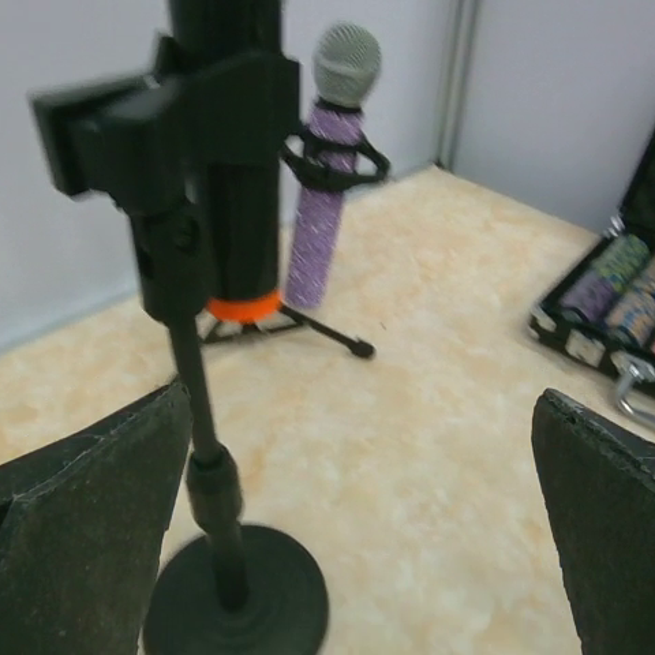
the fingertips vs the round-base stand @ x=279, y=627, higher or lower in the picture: higher
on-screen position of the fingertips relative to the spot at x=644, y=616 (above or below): above
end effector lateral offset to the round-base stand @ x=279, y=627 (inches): left by 1.7
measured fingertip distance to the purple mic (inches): 13.3
